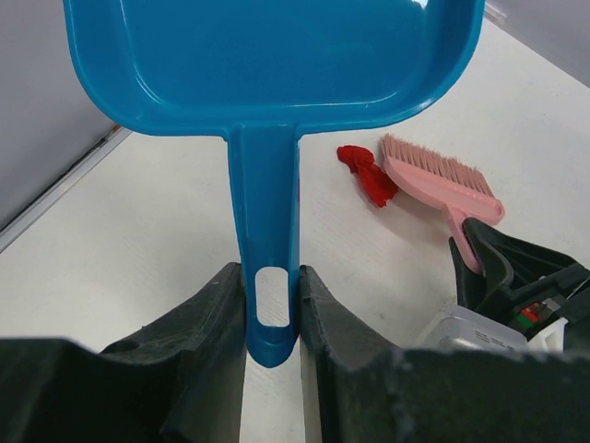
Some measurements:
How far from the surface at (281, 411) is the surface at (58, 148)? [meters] 0.308
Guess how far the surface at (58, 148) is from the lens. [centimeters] 36.3
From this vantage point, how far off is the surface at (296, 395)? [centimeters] 32.7
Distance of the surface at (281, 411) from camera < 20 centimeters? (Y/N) N
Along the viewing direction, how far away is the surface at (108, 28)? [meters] 0.110
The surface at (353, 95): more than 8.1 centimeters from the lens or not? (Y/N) Y
